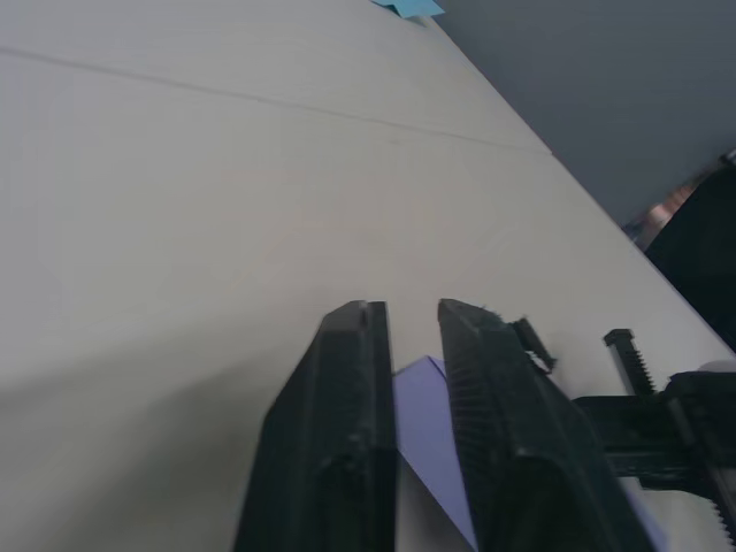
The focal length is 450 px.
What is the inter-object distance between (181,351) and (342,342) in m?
0.090

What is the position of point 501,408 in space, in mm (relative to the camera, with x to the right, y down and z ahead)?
(18, 19, 62)

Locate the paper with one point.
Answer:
(428,431)

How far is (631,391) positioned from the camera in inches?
8.93

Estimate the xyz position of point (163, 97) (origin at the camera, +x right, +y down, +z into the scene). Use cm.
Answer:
(-10.1, -8.8, 22.2)

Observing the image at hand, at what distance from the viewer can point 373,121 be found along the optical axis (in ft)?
1.123

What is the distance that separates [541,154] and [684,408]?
579 mm

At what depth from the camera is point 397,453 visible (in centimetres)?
6.1

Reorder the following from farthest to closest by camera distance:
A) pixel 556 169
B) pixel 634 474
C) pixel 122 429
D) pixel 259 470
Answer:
pixel 556 169 → pixel 634 474 → pixel 122 429 → pixel 259 470

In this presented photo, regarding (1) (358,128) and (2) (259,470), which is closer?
(2) (259,470)

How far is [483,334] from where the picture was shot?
74 mm

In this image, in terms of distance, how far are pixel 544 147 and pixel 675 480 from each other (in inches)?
25.05

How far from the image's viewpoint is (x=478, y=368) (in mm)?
70

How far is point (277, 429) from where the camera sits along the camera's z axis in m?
0.064

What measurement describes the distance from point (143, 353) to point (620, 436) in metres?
0.194

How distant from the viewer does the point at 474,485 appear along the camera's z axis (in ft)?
0.223

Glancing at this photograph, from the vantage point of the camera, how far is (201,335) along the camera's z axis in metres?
0.151

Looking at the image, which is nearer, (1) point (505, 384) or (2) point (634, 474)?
(1) point (505, 384)
